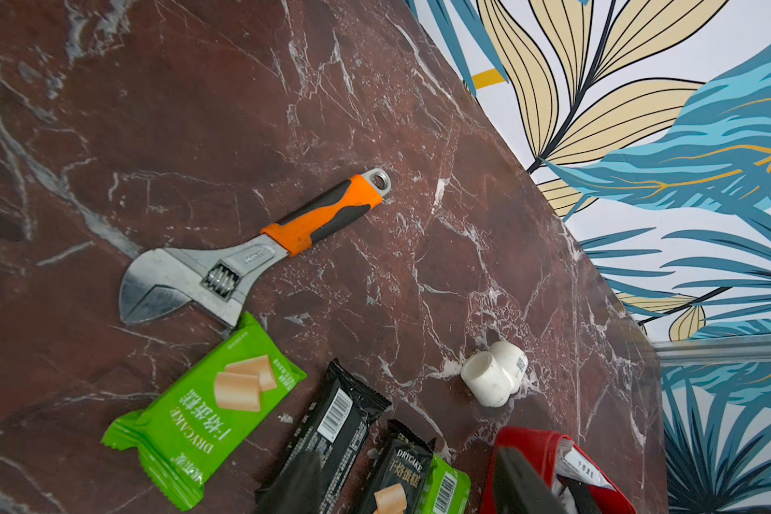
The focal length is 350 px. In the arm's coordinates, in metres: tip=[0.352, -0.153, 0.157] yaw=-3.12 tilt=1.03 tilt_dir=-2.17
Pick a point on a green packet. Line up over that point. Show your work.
Green packet: pixel (198, 421)
Spot straight below the gripper: (237, 425)
Error right in the image ≈ -0.019 m
Error up in the image ≈ 0.003 m
Image right, in the arm's axes = (cos(yaw), sin(yaw)) = (cos(-3.12), sin(-3.12)) = (-1.000, -0.022)
Image up, in the arm's axes = (-sin(yaw), cos(yaw)) = (0.022, -1.000)
Move = error right · image right + error up · image up = -0.019 · (-1.000, -0.022) + 0.003 · (0.022, -1.000) = (0.019, -0.003) m
Goal = tip + move = (0.352, -0.153) + (0.019, -0.003) = (0.371, -0.156) m
Distance to move = √(0.019² + (-0.003)²) = 0.019 m
Already lined up (within 0.02 m)? 0.019 < 0.02, so yes
